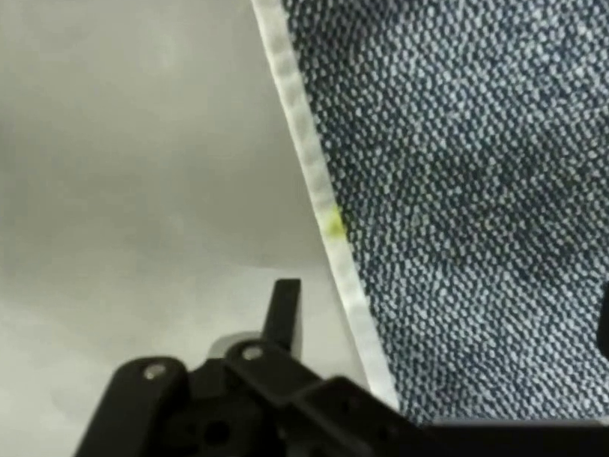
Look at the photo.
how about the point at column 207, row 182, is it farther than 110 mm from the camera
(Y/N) Y.
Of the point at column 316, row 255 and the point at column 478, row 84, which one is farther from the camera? The point at column 316, row 255 is deeper.
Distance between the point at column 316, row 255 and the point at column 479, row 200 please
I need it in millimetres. Somewhere around 61 mm.
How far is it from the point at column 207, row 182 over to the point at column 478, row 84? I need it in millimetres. Close to 96 mm.
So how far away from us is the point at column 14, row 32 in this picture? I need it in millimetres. 184 mm, roughly.
